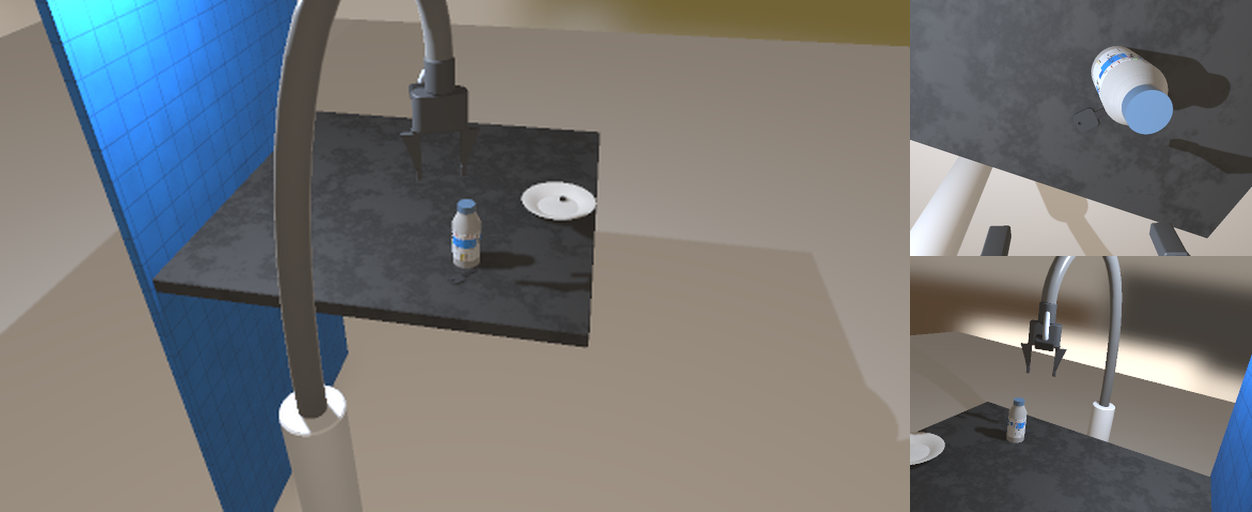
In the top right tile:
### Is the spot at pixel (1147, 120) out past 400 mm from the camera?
No

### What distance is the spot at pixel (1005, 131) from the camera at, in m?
~0.309 m

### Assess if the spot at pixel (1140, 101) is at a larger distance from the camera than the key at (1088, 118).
No

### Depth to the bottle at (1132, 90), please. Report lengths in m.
~0.186 m

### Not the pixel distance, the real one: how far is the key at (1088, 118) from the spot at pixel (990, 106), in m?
~0.106 m

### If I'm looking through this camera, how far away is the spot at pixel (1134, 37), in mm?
~280 mm

